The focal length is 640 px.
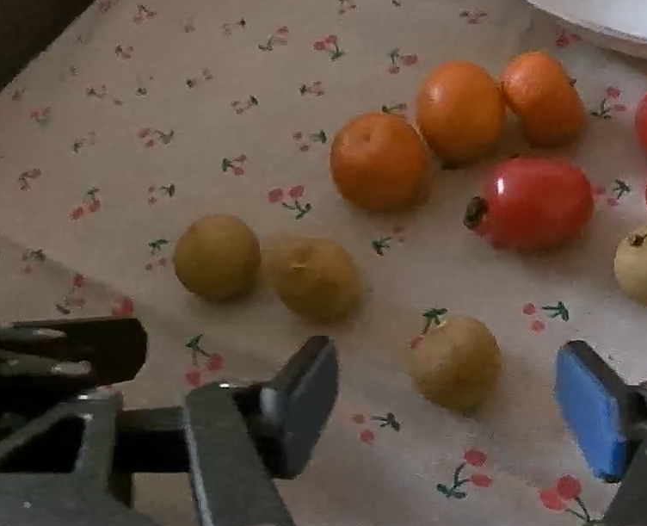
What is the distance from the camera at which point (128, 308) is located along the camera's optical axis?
9.04 inches

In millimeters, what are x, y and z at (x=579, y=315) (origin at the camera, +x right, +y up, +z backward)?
(78, -17, -185)

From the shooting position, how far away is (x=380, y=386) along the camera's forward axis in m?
0.190

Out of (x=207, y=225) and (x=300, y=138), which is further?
(x=300, y=138)

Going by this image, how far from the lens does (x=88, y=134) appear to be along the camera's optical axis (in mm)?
289

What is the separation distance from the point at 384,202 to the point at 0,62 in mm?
261

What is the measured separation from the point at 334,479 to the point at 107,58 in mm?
249

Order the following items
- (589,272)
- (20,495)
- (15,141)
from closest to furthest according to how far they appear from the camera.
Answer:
(20,495), (589,272), (15,141)

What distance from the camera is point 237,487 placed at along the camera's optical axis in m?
0.072

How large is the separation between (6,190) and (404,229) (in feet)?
0.638

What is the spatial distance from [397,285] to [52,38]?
0.911ft

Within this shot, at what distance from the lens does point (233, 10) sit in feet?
1.042

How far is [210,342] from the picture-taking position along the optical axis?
0.700 ft

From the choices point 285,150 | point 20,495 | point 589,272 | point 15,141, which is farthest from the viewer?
point 15,141

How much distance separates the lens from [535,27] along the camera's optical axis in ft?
0.854

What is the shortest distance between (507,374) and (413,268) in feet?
0.161

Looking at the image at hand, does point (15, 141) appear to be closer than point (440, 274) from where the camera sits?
No

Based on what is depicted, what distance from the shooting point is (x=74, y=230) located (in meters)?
0.258

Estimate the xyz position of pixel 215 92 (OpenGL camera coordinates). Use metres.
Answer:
(-0.051, 0.076, -0.284)

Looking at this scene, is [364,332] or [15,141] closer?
[364,332]

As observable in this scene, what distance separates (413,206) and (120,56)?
19.1 centimetres

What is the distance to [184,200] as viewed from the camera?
25.2cm

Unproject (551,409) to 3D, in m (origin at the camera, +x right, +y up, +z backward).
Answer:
(0.063, -0.043, -0.172)
